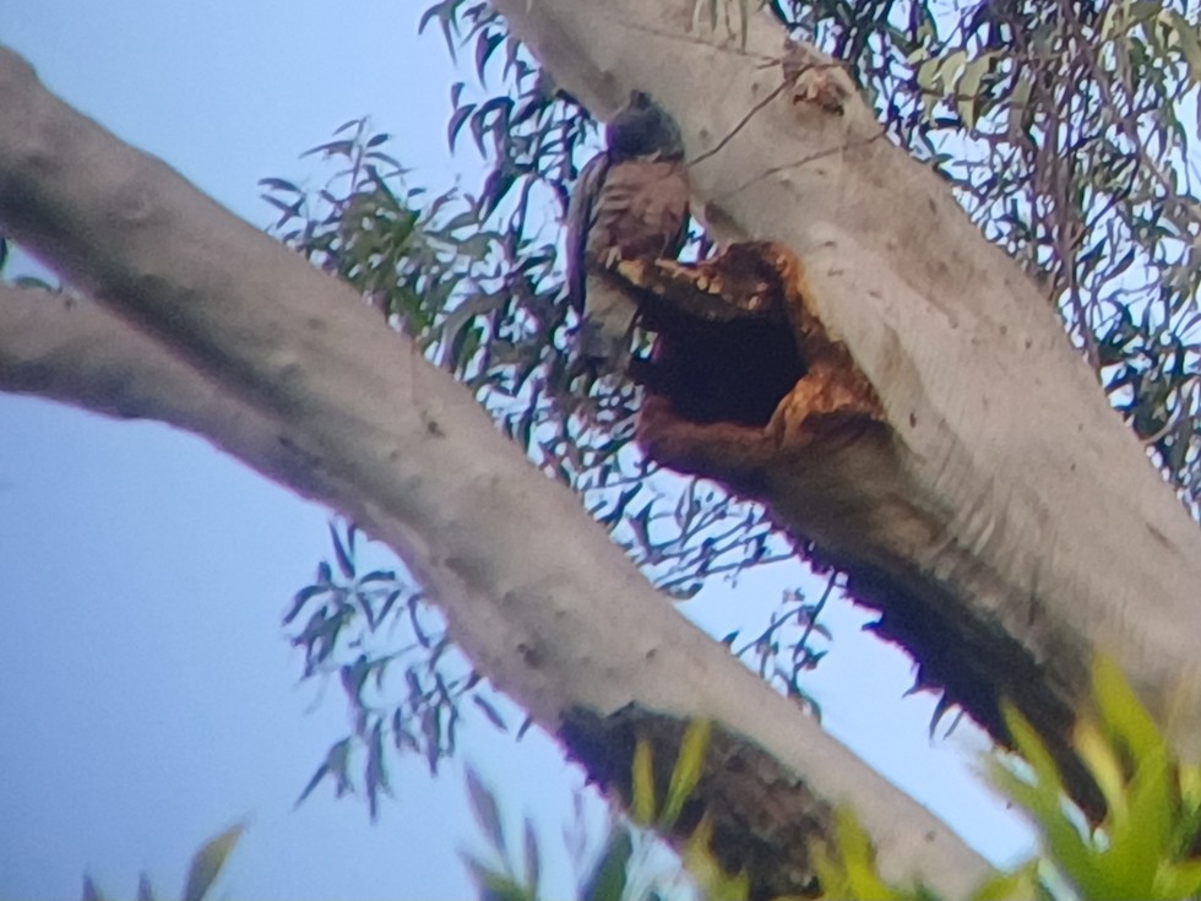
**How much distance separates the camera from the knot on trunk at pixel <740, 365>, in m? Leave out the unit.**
2.93

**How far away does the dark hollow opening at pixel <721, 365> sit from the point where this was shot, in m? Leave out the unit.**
2.93

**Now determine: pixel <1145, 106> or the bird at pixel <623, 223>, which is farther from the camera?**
pixel <1145, 106>

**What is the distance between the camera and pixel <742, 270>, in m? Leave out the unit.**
2.87

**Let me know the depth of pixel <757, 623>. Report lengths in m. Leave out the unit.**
3.62

